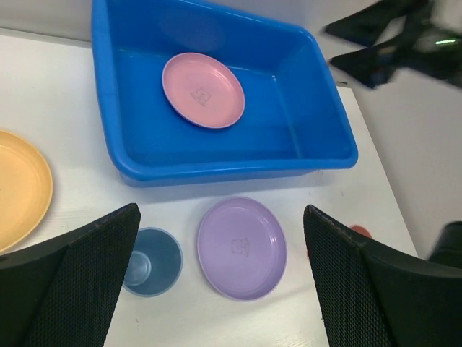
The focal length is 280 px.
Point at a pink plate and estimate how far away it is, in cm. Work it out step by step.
Position in the image: (204, 92)
Endpoints: (164, 67), (242, 114)
Size in pixels = √((242 − 164)² + (114 − 67)²) = 91 px
Real size ≈ 20.0 cm
Depth = focal length × real size / size in pixels = 280 × 20.0 / 91 = 61.5 cm
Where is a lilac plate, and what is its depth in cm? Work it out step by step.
Position in the image: (241, 241)
Endpoints: (241, 197), (241, 300)
Size in pixels = 300 − 197 = 103 px
Real size ≈ 19.8 cm
Depth = focal length × real size / size in pixels = 280 × 19.8 / 103 = 53.8 cm
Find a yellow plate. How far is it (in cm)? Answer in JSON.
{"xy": [26, 181], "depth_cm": 43.7}
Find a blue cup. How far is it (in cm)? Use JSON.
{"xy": [156, 259], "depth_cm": 45.1}
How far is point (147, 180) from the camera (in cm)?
38.9
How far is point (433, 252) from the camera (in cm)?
42.7
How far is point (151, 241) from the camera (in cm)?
41.4
